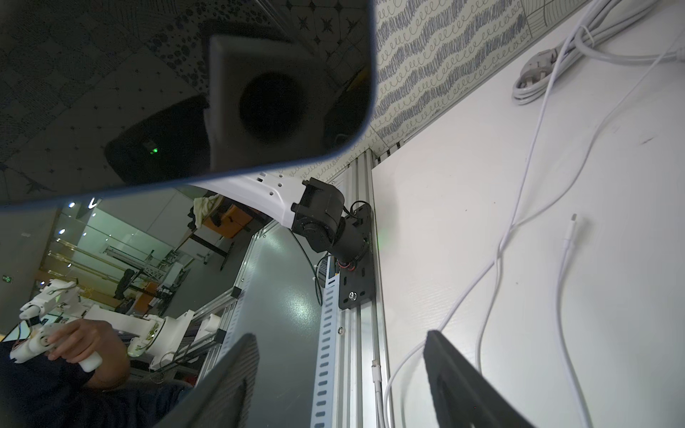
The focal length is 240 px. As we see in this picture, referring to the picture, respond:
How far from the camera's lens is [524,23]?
0.475 m

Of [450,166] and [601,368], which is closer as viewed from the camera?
[601,368]

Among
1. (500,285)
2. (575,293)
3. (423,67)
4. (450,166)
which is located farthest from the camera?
(423,67)

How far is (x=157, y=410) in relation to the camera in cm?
70.8

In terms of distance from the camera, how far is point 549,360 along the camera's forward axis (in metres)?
0.198

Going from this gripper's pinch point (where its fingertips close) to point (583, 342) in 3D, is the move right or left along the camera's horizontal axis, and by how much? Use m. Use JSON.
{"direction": "right", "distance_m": 0.193}

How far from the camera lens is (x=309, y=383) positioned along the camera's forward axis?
0.363m

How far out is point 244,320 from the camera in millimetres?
620

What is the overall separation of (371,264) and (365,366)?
136 mm

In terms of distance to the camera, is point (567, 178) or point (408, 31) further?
point (408, 31)

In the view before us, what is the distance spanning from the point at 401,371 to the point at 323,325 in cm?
16.3

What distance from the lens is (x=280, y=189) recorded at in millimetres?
363

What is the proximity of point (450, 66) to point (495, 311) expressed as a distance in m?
0.490

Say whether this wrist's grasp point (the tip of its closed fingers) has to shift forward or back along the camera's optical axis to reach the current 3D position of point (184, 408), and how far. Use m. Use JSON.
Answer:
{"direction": "back", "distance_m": 0.035}

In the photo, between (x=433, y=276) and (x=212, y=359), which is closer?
(x=433, y=276)

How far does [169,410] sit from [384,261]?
828 millimetres

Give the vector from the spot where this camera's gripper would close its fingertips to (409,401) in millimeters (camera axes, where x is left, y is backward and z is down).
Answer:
(-75, -162, 142)

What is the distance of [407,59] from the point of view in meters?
0.523

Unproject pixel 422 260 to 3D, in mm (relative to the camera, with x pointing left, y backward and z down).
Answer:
(-119, -343, 68)

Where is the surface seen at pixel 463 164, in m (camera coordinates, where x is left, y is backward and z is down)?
(-0.200, -0.384, -0.066)

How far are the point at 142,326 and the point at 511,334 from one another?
3.339ft

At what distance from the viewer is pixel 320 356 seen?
0.375m

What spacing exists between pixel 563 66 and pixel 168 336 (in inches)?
45.22

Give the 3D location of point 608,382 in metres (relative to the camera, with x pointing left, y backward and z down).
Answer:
(-0.193, -0.172, 0.116)

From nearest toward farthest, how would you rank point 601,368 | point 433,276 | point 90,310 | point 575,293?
point 601,368, point 575,293, point 433,276, point 90,310

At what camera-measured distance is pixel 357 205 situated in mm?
543

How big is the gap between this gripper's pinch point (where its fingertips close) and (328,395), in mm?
298
